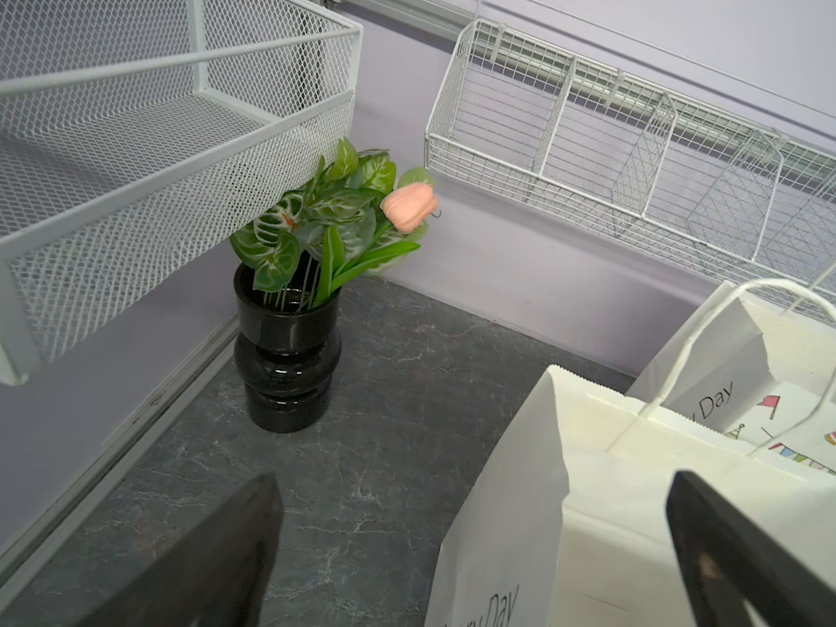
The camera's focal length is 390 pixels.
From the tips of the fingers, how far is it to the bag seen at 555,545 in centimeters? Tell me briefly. About 11.3 centimeters.
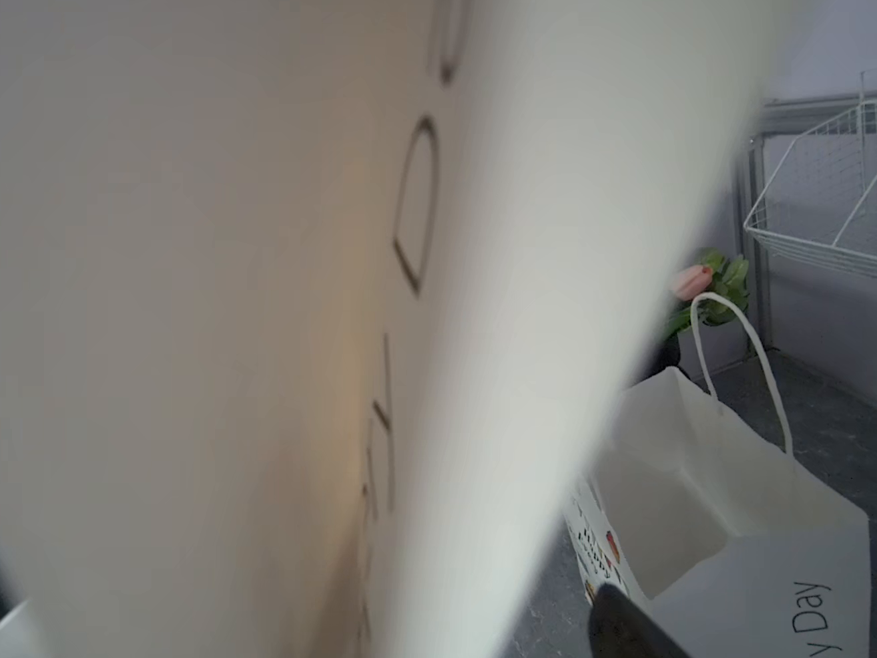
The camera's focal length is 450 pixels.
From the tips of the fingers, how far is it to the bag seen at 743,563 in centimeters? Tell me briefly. About 30.8 centimeters.
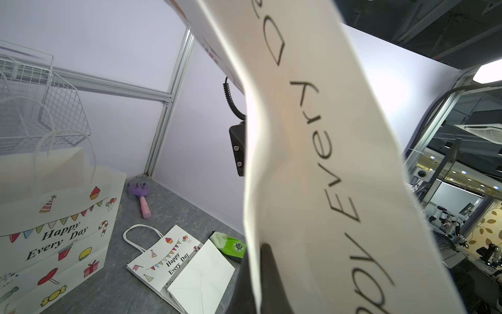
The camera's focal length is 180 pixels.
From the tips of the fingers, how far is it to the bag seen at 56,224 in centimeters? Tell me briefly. About 41.1 centimeters.
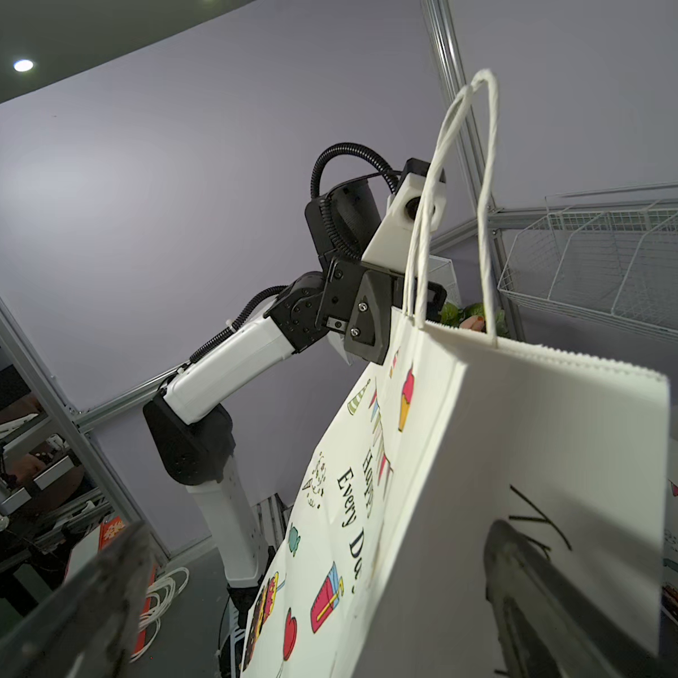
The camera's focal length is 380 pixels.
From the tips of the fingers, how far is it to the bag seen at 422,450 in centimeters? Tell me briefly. About 3.5 centimeters.
